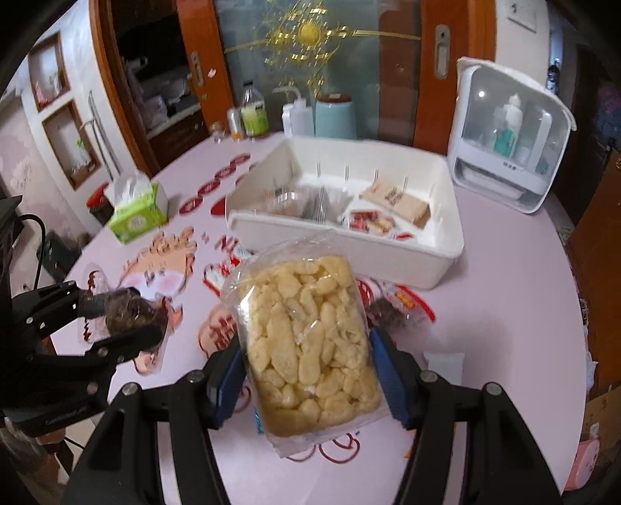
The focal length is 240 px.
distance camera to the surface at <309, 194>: 35.5 cm
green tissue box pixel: <136, 220>
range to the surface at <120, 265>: 37.8 cm
